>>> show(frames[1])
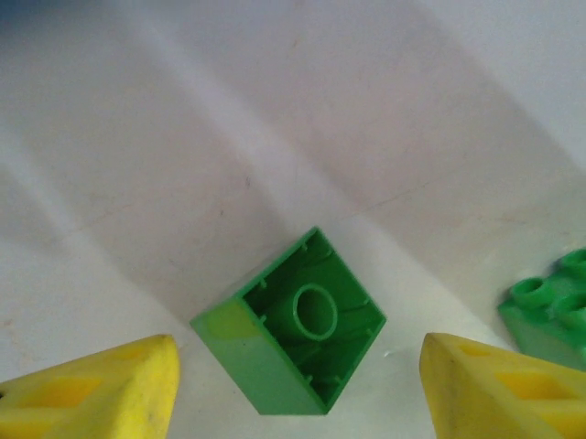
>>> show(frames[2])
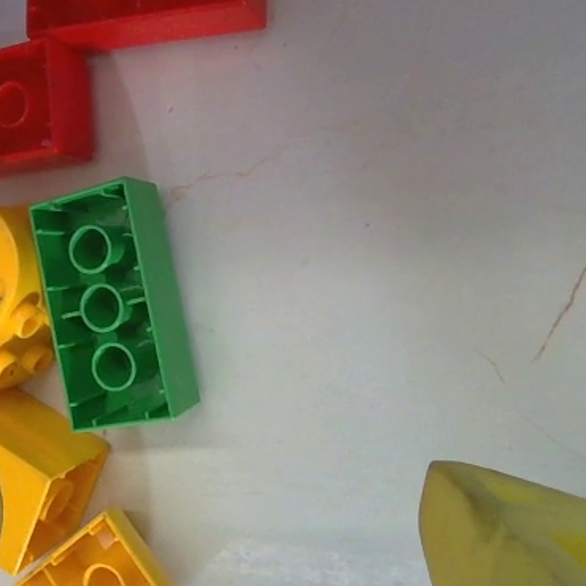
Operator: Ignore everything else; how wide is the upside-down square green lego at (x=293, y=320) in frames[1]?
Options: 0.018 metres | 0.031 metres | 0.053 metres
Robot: 0.031 metres
